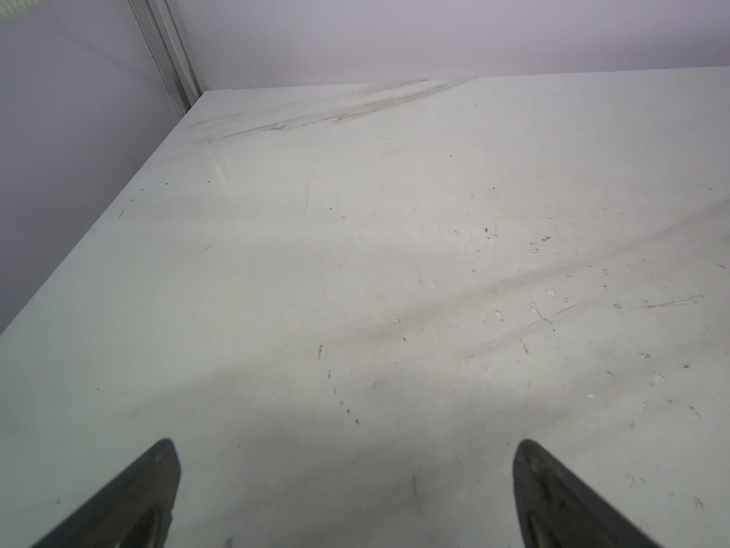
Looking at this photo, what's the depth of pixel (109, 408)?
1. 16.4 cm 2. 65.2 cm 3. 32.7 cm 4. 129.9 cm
1
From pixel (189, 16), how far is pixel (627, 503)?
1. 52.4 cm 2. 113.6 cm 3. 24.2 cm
1
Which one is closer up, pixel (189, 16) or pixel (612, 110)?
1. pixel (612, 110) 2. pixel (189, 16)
1
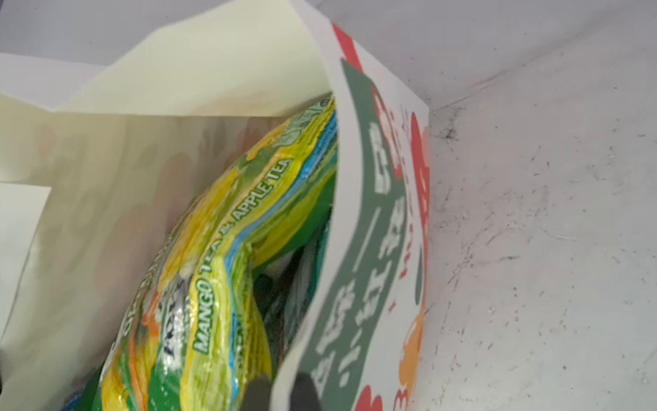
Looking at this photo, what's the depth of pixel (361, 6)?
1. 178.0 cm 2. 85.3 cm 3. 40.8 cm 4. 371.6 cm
3
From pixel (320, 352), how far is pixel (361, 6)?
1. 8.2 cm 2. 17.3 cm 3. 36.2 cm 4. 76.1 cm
3
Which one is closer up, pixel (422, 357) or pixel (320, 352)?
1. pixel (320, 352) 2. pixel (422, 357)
1
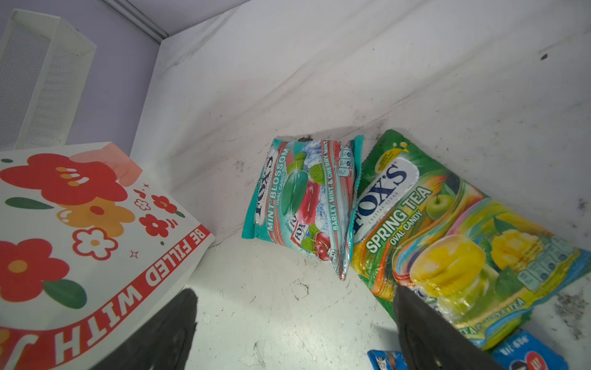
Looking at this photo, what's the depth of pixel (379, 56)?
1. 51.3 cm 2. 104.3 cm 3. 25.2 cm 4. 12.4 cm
3
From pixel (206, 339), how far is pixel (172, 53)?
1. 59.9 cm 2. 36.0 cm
1
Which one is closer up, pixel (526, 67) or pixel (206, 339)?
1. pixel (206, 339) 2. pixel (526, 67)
2
